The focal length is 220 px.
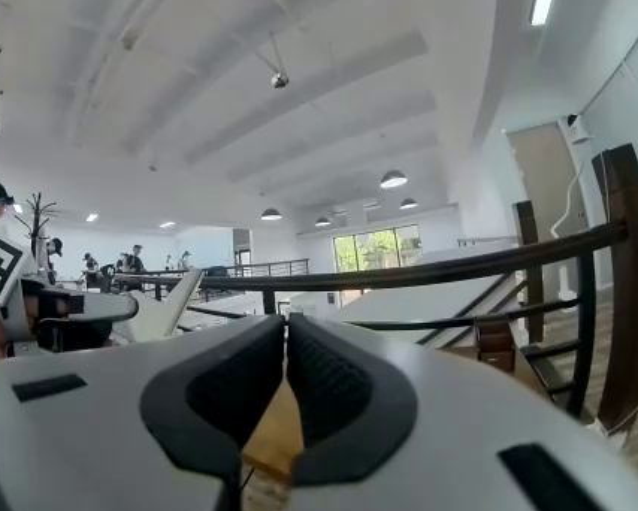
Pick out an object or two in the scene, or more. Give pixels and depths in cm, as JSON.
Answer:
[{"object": "railing", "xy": [411, 272], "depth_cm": 90.6}]

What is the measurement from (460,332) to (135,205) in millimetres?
6705

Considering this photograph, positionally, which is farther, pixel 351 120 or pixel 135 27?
pixel 351 120

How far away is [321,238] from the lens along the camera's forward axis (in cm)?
702.3

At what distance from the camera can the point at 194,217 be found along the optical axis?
5250 millimetres

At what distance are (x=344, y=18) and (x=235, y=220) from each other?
516.0 centimetres

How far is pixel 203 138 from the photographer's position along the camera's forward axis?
160.64 inches

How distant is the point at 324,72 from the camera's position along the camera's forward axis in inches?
111.24

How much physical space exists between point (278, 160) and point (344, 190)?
2.219 meters

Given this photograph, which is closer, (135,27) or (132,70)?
(135,27)

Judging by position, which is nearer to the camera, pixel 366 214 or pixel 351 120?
pixel 351 120

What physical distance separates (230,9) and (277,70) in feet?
3.225

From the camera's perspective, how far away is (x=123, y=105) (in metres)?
2.388

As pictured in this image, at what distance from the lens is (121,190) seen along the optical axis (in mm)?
4225

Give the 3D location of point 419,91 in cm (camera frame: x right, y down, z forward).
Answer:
(201.2, -296.6, 342.4)

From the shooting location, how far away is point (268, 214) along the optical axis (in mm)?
5686

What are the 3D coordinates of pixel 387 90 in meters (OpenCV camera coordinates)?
(1.346, -2.900, 3.343)

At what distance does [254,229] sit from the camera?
19.848 ft
